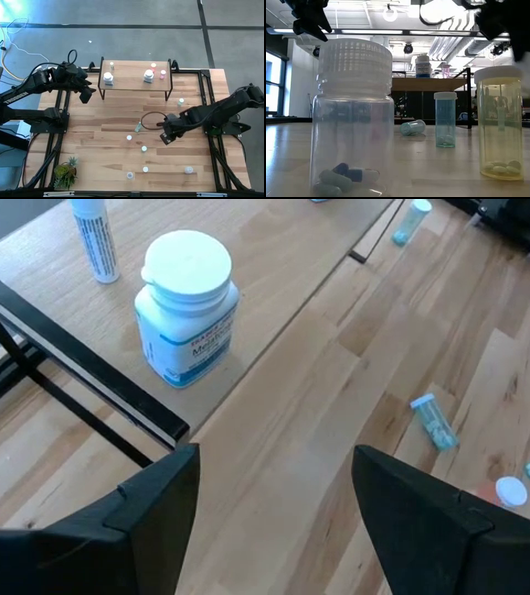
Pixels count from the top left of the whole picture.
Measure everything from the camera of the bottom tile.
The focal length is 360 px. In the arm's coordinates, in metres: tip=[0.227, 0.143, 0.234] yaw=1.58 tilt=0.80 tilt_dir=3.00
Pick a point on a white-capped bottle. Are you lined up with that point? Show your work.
White-capped bottle: pixel (184, 306)
Going straight down, the gripper lands at: (223, 534)
Offset right in the picture ≈ -0.036 m
Offset up in the picture ≈ 0.078 m
Picture right, in the arm's axes = (cos(yaw), sin(yaw)) = (cos(1.58), sin(1.58)) = (-0.009, 1.000)
Picture up, in the arm's axes = (-sin(yaw), cos(yaw)) = (-1.000, -0.009)
Move = offset right × picture right + offset up × picture up = -0.036 × (-0.009, 1.000) + 0.078 × (-1.000, -0.009) = (-0.078, -0.037) m
Target = tip + move = (0.227, 0.143) + (-0.078, -0.037) = (0.149, 0.106) m
Distance to move = √((-0.078)² + (-0.037)²) = 0.086 m
Lined up (within 0.02 m)? 0.086 ≥ 0.02, so no
